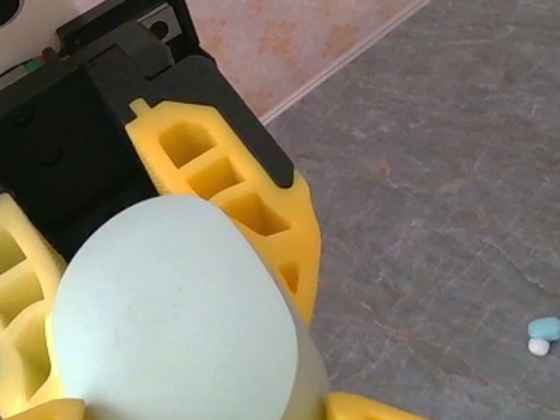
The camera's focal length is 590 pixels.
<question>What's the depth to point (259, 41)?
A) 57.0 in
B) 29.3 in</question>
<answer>B</answer>
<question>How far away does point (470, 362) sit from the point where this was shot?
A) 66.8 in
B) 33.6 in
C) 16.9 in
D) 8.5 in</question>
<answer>C</answer>
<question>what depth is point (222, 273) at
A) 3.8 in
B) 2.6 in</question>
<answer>A</answer>
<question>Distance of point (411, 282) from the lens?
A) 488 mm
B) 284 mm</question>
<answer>A</answer>
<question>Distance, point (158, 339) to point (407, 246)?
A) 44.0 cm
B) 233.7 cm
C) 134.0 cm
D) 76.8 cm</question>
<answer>A</answer>
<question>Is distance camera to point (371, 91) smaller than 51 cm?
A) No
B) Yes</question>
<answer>A</answer>
